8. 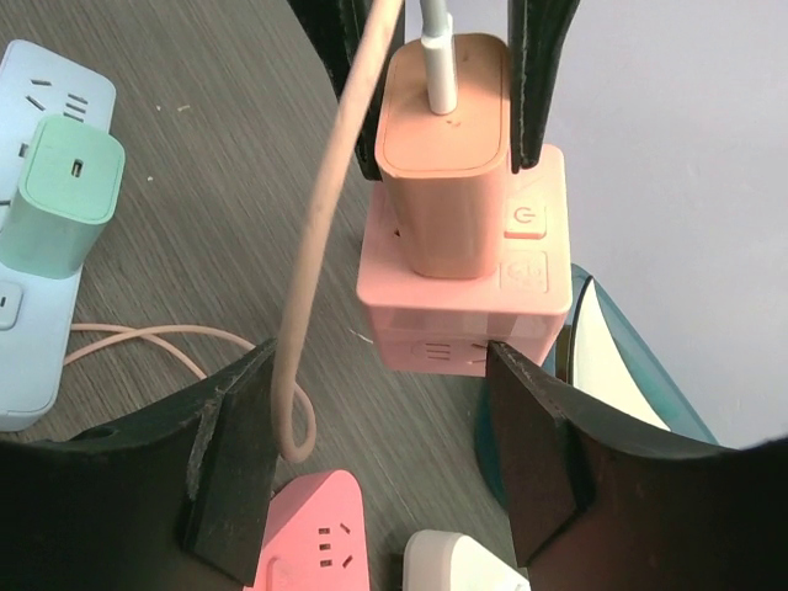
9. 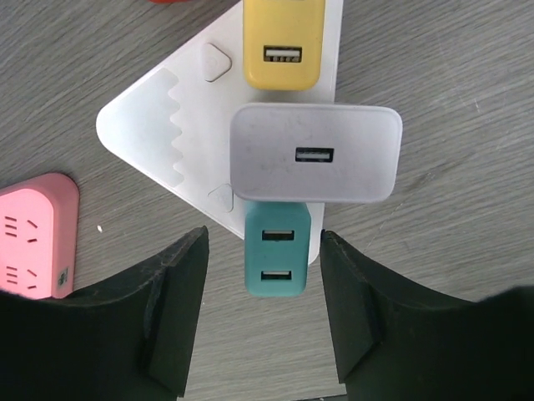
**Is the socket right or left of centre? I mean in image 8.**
Left

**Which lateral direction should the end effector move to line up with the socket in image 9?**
Left

